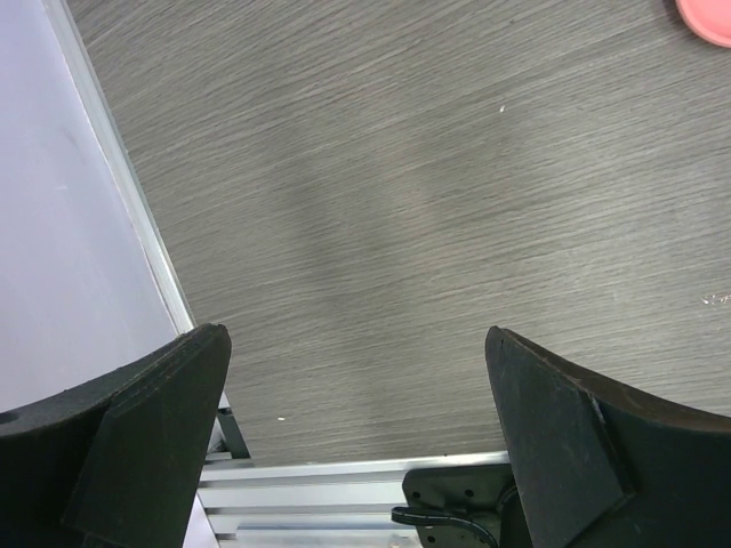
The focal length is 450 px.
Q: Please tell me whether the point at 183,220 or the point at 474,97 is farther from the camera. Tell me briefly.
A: I think the point at 183,220.
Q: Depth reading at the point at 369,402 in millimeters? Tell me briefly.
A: 332 mm, roughly.
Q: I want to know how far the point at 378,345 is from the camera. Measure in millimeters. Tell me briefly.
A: About 316 mm.
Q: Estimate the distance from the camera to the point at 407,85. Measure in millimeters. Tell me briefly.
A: Maybe 261 mm.
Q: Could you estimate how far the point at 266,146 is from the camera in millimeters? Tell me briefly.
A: I'd say 301 mm.
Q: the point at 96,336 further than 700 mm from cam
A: no
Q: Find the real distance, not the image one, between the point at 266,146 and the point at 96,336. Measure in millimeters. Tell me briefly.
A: About 216 mm apart.
